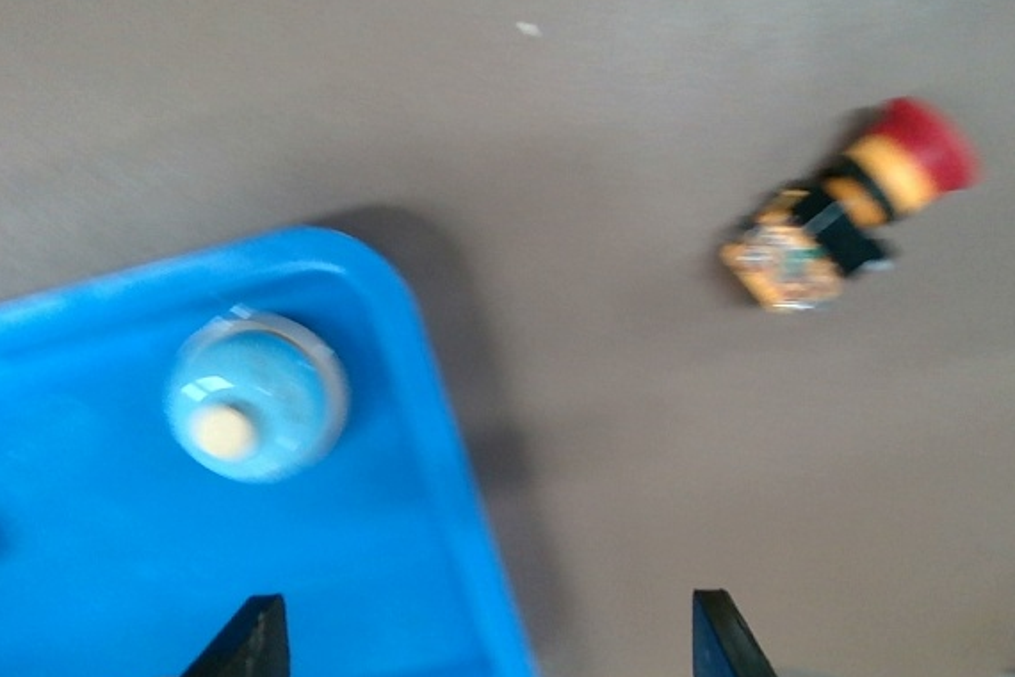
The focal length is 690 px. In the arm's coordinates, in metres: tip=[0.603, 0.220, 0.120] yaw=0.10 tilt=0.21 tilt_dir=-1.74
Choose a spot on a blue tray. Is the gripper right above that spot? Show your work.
Blue tray: at (121, 551)
Going straight down, the gripper lands at: (521, 406)
Error right in the picture ~ -0.182 m
Error up in the picture ~ -0.070 m
Picture right, in the arm's axes = (cos(yaw), sin(yaw)) = (cos(0.10), sin(0.10)) = (0.995, 0.100)
Picture up, in the arm's axes = (-sin(yaw), cos(yaw)) = (-0.100, 0.995)
Move = error right * picture right + error up * picture up = -0.182 * (0.995, 0.100) + (-0.070) * (-0.100, 0.995) = (-0.174, -0.088) m
Goal = tip + move = (0.603, 0.220) + (-0.174, -0.088) = (0.429, 0.132) m
Length of the move = sqrt((-0.174)**2 + (-0.088)**2) = 0.195 m
Lined up (within 0.02 m)? 0.195 >= 0.02, so no
